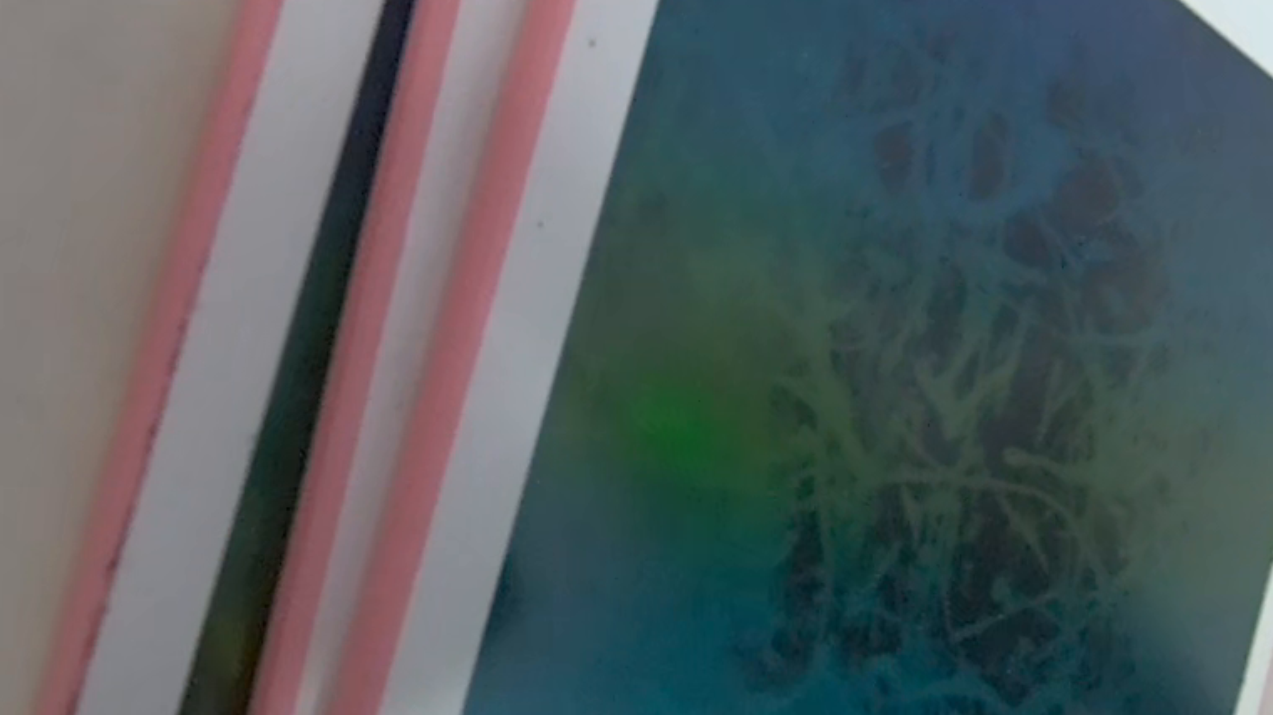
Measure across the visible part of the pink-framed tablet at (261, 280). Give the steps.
Real size ≈ 1.5 cm
Edges: (168, 253), (339, 303)
Apparent size = sqrt((339 - 168)^2 + (303 - 253)^2) = 178 px
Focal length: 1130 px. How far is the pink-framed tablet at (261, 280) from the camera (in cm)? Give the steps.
Depth = focal length * real size / apparent size = 1130 * 1.5 / 178 = 9.5 cm
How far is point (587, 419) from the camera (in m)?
0.11
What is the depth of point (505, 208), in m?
0.10
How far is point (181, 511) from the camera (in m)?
0.10
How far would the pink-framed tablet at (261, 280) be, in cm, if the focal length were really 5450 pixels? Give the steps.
Depth = focal length * real size / apparent size = 5450 * 1.5 / 178 = 45.9 cm
